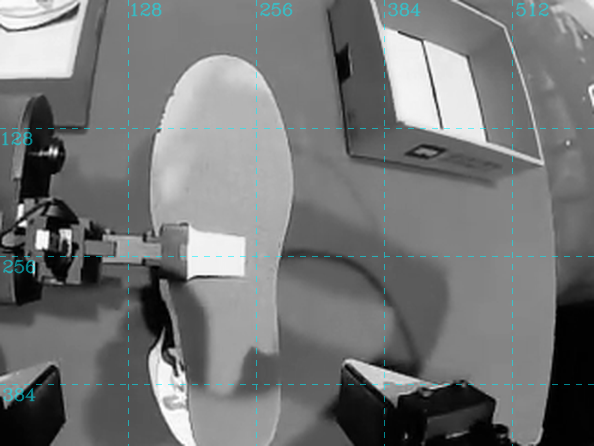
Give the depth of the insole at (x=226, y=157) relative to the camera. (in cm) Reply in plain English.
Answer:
The depth is 22 cm.
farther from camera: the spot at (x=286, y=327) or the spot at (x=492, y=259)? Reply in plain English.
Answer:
The spot at (x=492, y=259), I'd say.
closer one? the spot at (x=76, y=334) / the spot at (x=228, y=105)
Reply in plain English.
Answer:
The nearer one is the spot at (x=228, y=105).
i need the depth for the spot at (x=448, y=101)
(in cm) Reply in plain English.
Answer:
The depth is 72 cm.
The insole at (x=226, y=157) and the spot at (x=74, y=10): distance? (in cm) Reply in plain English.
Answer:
approx 49 cm
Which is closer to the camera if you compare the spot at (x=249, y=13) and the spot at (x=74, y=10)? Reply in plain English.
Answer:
Pretty sure it's the spot at (x=74, y=10).
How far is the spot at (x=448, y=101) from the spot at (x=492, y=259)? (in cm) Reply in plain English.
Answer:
It comes to 32 cm.
